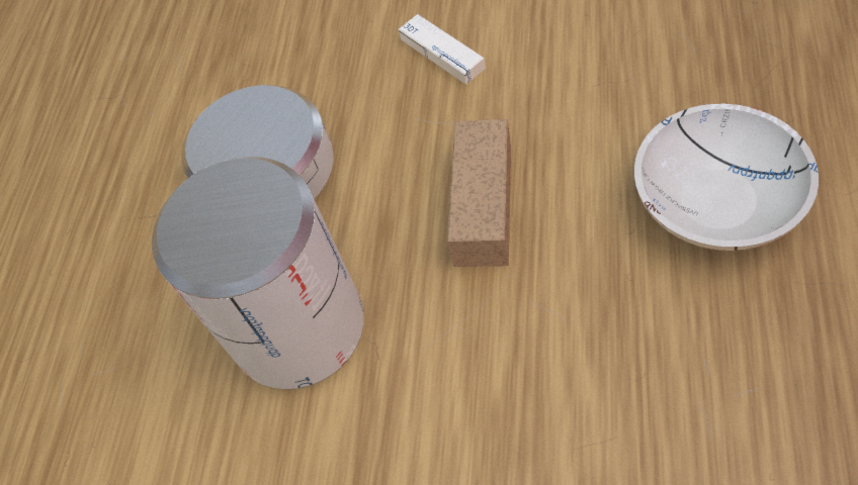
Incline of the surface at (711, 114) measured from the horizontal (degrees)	72°
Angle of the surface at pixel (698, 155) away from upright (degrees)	54°
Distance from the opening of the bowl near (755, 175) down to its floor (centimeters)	2.5 cm
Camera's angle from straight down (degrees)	33°
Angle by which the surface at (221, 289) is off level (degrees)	43°
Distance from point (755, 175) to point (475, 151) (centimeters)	15.3 cm
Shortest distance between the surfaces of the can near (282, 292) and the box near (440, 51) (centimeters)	15.1 cm
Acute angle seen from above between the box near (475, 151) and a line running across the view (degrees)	86°
